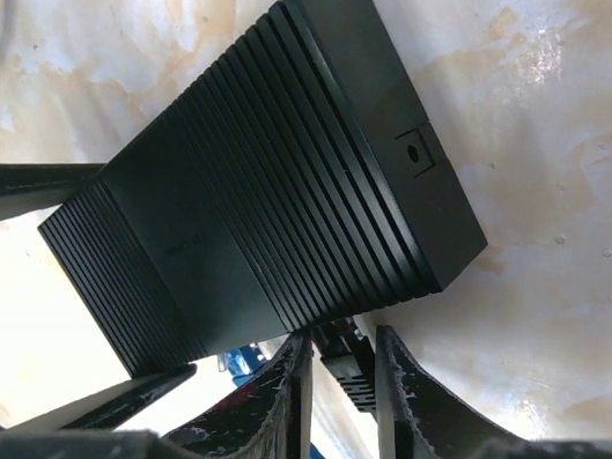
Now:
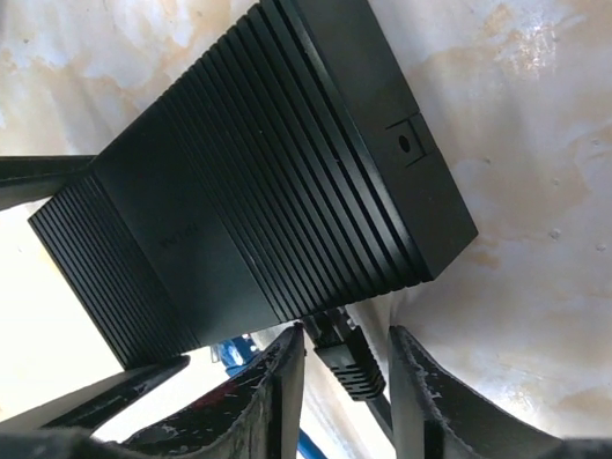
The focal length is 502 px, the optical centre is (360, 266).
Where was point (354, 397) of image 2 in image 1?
[360, 407]
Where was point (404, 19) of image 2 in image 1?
[408, 23]
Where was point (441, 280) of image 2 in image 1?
[448, 289]
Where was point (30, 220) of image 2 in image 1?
[40, 227]
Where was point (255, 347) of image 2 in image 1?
[262, 356]
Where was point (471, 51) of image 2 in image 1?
[475, 55]
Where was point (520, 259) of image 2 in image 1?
[525, 265]
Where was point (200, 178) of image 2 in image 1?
[204, 182]
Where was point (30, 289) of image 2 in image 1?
[37, 293]
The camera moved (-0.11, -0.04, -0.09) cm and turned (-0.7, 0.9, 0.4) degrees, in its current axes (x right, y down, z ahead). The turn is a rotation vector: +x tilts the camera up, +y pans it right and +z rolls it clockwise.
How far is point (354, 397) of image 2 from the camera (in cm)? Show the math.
In image 1: (360, 407)
Lens distortion: small
Without the rotation = (360, 407) rotated by (0.7, -0.9, -0.4) degrees = (353, 400)
Disparity in y = 400 - 397 = 3 px, too small to triangulate
Estimated depth: about 15.2 cm
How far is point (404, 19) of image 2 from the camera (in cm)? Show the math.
In image 1: (408, 23)
Lens distortion: small
Without the rotation = (408, 23) rotated by (0.7, -0.9, -0.4) degrees = (399, 15)
Disparity in x = 399 - 404 = -5 px, too small to triangulate
Estimated depth: about 11.1 cm
